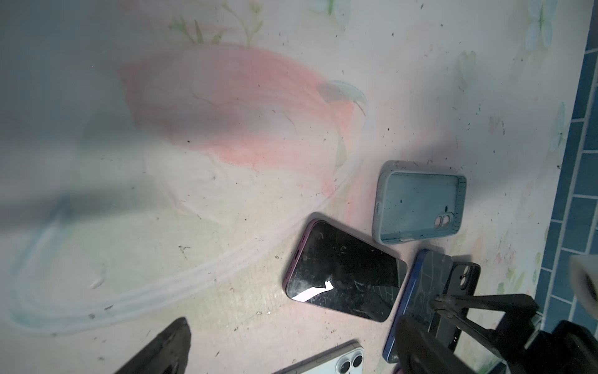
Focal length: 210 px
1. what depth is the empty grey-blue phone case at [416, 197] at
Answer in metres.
0.243 metres
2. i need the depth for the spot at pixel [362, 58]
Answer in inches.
7.1 inches
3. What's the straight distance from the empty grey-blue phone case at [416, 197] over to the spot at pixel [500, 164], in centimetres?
19.8 centimetres
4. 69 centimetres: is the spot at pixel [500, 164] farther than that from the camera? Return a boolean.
false
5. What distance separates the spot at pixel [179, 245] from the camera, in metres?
0.143 metres
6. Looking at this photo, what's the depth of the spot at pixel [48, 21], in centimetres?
10.1 centimetres
